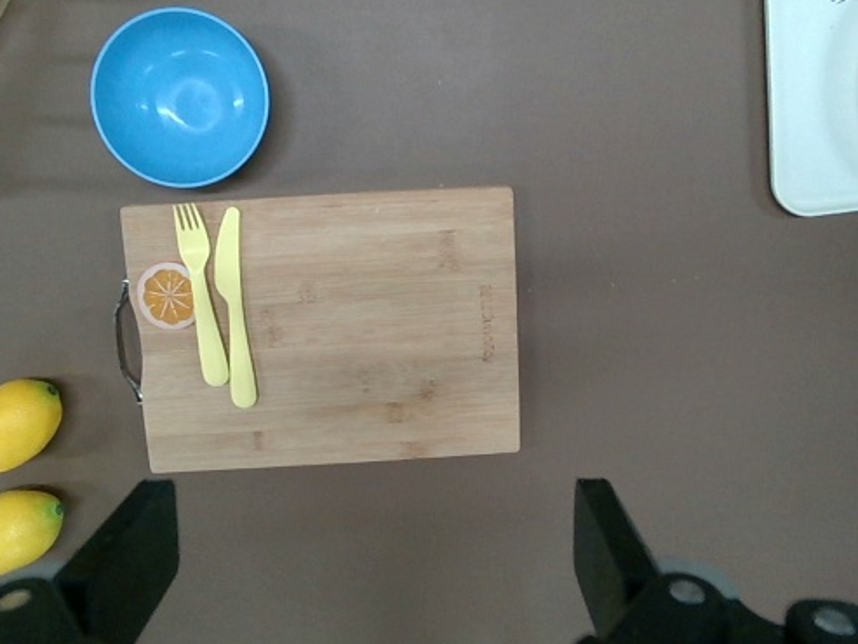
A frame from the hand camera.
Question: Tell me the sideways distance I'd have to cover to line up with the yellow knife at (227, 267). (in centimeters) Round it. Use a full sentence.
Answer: The arm's lateral step to align the jaws with the yellow knife at (227, 267) is 15 cm left.

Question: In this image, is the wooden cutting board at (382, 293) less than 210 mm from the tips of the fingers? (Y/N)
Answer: N.

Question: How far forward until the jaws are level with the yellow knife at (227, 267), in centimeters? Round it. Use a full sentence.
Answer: Looking down the gripper's axis, the fingertips are behind the yellow knife at (227, 267) by 40 cm.

